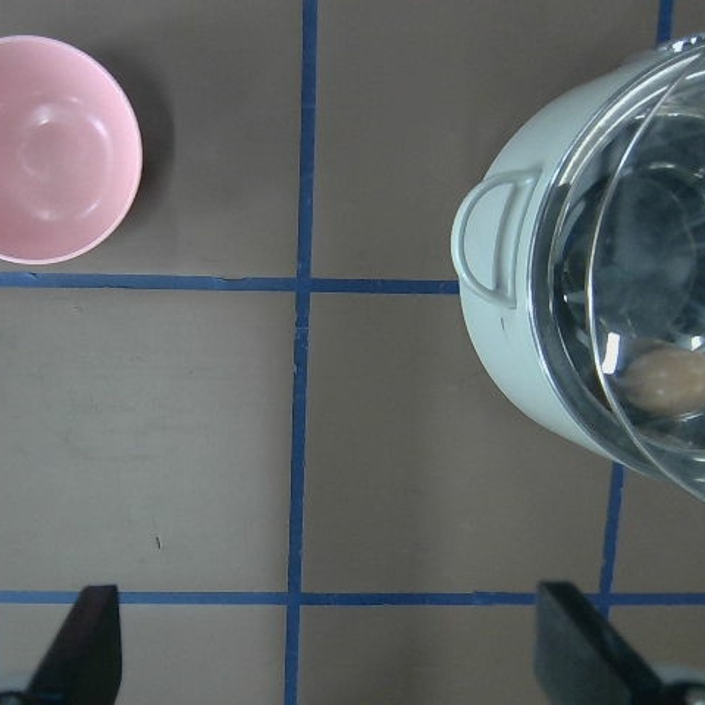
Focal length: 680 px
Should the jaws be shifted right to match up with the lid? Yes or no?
yes

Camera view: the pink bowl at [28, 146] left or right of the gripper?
left

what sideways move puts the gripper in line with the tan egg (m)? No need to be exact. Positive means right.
0.24

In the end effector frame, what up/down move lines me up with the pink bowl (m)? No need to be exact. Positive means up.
0.17

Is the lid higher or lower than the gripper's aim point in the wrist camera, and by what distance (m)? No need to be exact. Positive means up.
0.09

